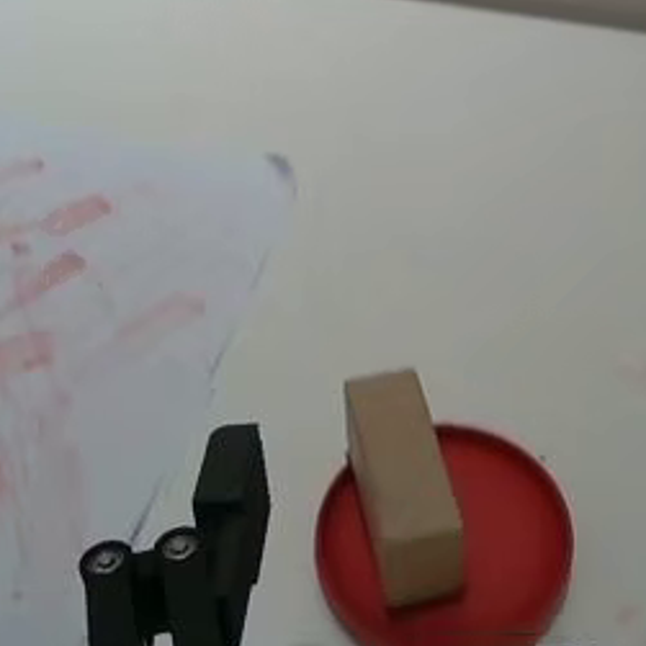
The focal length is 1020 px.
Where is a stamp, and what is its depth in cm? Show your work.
Location: (402, 482)
Endpoints: (375, 375), (434, 601)
Apparent size = √((434 - 375)² + (601 - 375)²) = 234 px
Physical size ≈ 5.4 cm
Distance = focal length · physical size / apparent size = 1020 · 5.4 / 234 = 23.5 cm
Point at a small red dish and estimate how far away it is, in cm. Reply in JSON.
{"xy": [521, 564], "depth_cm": 24.8}
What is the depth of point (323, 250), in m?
0.328
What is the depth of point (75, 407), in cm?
27.8
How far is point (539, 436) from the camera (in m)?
0.283
